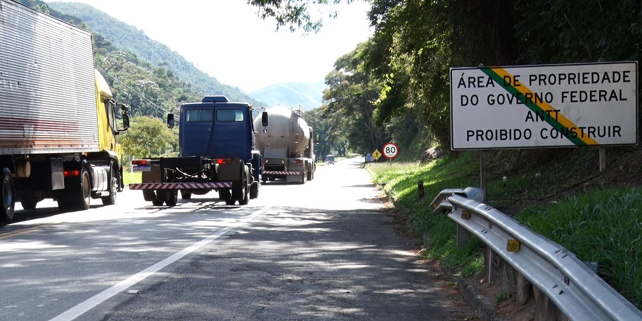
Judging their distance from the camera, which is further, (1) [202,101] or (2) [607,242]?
(1) [202,101]

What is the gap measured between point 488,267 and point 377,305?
1.05m

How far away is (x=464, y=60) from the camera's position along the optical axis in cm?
1656

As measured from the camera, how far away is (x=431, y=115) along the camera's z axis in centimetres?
2425

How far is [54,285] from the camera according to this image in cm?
762

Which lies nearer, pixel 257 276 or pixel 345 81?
pixel 257 276

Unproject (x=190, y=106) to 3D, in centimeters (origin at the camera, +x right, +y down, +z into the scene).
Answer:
(-386, -158, 2333)

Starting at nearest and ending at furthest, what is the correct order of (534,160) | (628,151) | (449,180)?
(628,151), (534,160), (449,180)

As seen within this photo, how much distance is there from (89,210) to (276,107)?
72.5ft

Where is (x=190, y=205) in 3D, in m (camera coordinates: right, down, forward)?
(-3.44, 1.20, 20.91)

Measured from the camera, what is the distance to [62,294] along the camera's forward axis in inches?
282

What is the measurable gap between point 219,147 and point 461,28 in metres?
9.34

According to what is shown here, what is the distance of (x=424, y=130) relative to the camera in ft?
182

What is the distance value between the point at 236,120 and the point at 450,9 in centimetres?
940

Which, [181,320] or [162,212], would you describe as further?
[162,212]

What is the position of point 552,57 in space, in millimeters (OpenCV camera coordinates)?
(4247, -1879, 14500)

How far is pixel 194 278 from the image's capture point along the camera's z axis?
8242mm

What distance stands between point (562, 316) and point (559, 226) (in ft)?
6.42

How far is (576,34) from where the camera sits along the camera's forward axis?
468 inches

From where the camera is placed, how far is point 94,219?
16.2 m

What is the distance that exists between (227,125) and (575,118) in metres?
15.6

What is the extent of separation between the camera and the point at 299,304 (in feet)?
22.7

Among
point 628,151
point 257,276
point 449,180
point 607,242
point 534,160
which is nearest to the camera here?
point 607,242
